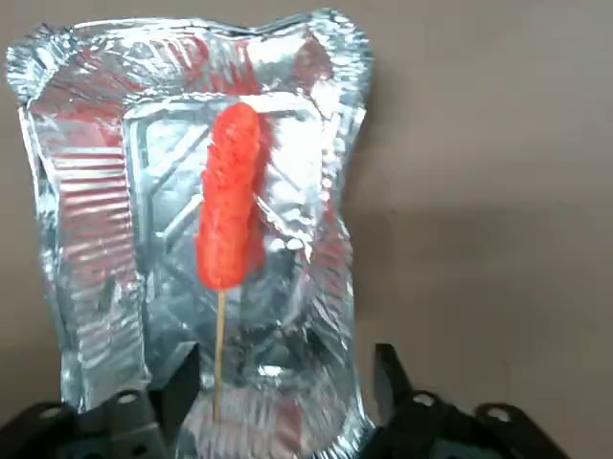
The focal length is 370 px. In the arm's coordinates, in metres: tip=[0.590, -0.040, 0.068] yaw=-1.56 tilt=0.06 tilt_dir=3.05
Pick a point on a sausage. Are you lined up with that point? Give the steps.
Sausage: pixel (228, 195)
Spot straight below the gripper: (295, 306)
Offset right in the image: about -0.033 m
Offset up in the image: about 0.064 m
Image right, in the arm's axes = (cos(yaw), sin(yaw)) = (cos(-1.56), sin(-1.56)) = (0.011, -1.000)
Image up, in the arm's axes = (-sin(yaw), cos(yaw)) = (1.000, 0.011)
Move = offset right * image right + offset up * image up = -0.033 * (0.011, -1.000) + 0.064 * (1.000, 0.011) = (0.064, 0.034) m
Goal = tip + move = (0.590, -0.040) + (0.064, 0.034) = (0.654, -0.006) m
Length of the move = sqrt(0.064^2 + 0.034^2) = 0.072 m
Lined up (within 0.02 m)? 0.072 >= 0.02, so no
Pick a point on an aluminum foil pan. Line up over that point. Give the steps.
Aluminum foil pan: pixel (91, 220)
Spot straight below the gripper: (295, 306)
Offset right in the image: about -0.104 m
Offset up in the image: about 0.052 m
Image right, in the arm's axes = (cos(yaw), sin(yaw)) = (cos(-1.56), sin(-1.56)) = (0.011, -1.000)
Image up, in the arm's axes = (-sin(yaw), cos(yaw)) = (1.000, 0.011)
Move = offset right * image right + offset up * image up = -0.104 * (0.011, -1.000) + 0.052 * (1.000, 0.011) = (0.051, 0.105) m
Goal = tip + move = (0.590, -0.040) + (0.051, 0.105) = (0.641, 0.065) m
Length of the move = sqrt(0.051^2 + 0.105^2) = 0.117 m
Already lined up (within 0.02 m)? 0.117 >= 0.02, so no
